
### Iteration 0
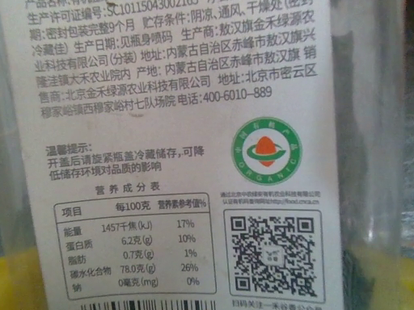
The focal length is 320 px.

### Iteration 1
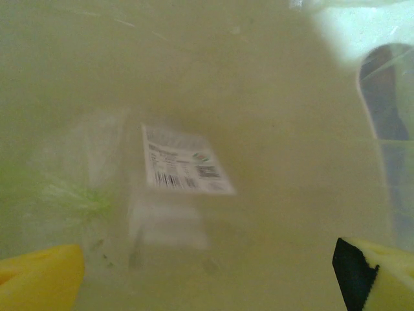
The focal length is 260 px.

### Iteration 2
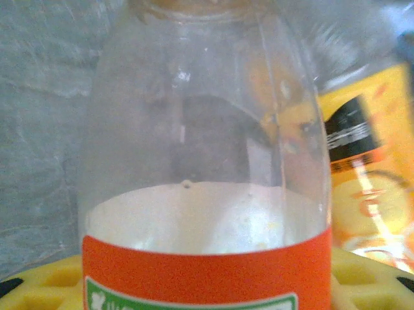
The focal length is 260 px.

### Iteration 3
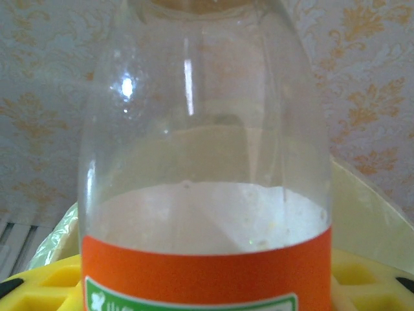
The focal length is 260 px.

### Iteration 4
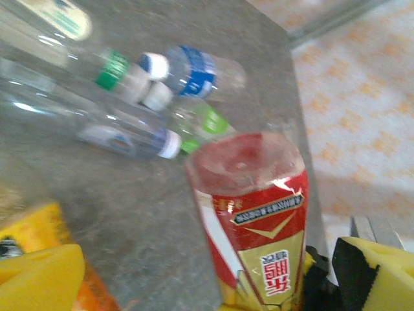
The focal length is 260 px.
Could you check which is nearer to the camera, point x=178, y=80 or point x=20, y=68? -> point x=20, y=68
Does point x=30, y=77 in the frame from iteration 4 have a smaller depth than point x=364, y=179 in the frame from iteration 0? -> no
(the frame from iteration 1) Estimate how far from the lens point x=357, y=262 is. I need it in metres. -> 0.078 m
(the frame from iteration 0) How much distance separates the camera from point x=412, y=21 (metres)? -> 0.100 m
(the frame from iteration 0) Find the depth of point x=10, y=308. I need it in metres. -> 0.064 m
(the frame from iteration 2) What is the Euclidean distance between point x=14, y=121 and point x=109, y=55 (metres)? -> 0.056 m
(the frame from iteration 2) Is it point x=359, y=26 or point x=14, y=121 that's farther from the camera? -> point x=359, y=26
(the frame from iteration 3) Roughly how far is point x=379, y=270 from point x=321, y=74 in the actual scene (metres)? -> 0.176 m
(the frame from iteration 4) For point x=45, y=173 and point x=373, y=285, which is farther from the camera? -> point x=45, y=173
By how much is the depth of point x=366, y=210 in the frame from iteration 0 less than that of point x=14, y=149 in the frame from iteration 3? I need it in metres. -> 0.135 m
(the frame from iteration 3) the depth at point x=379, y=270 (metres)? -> 0.064 m
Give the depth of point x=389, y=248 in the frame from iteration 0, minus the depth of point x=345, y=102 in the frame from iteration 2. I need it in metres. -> 0.024 m
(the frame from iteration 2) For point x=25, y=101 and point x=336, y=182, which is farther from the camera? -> point x=25, y=101
